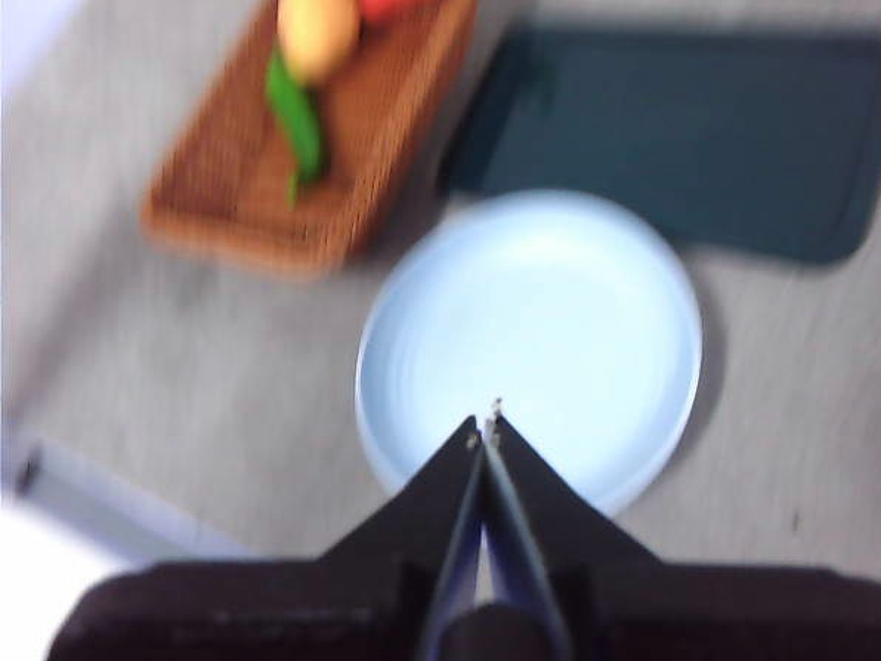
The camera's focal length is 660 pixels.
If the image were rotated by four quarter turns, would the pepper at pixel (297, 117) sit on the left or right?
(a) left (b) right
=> a
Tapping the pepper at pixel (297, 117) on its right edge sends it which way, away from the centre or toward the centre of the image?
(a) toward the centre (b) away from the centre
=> b
